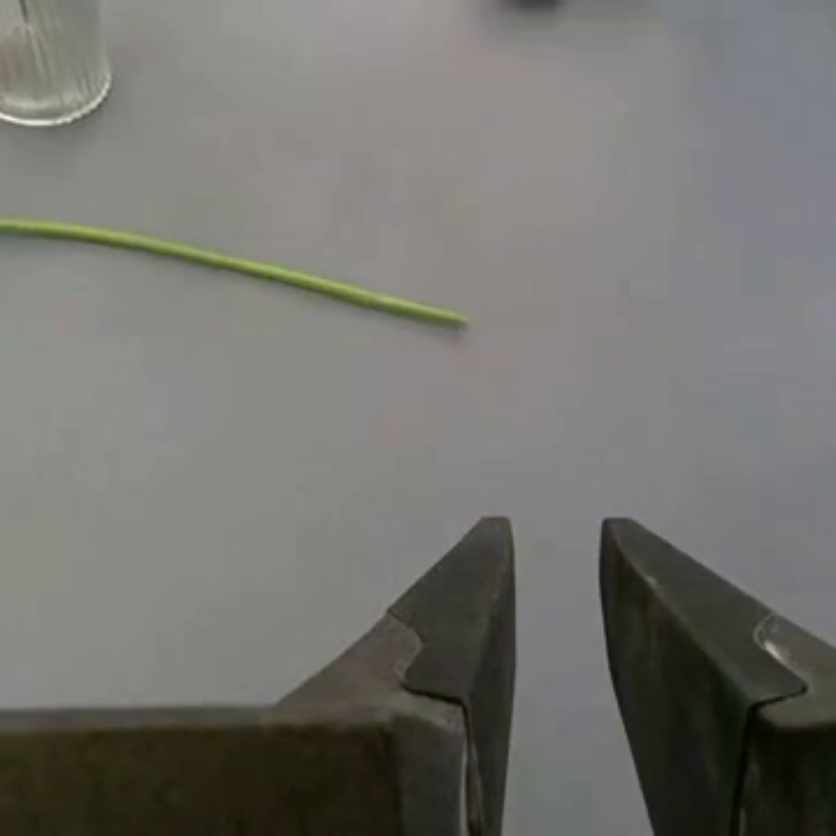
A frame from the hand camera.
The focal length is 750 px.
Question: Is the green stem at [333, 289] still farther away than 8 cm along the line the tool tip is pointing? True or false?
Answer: True.

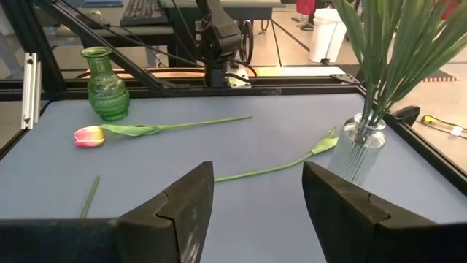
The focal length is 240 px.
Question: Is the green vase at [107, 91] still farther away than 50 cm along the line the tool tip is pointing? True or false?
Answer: False.

